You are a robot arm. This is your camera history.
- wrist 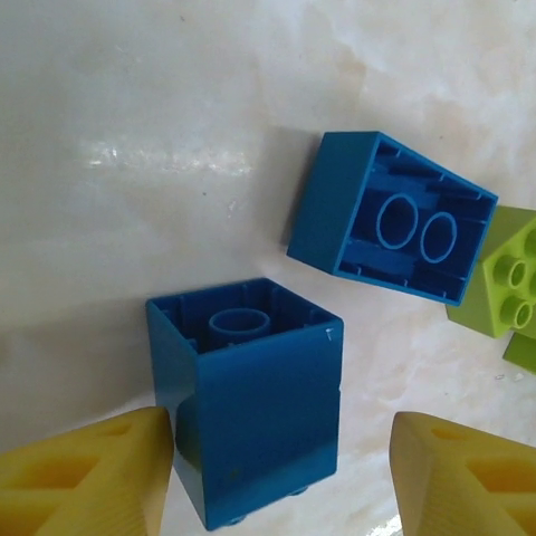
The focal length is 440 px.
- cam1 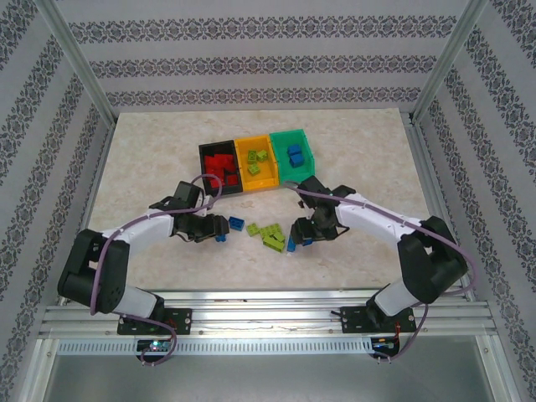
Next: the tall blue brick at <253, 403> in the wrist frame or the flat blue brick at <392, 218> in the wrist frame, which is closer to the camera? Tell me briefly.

The tall blue brick sits closer.

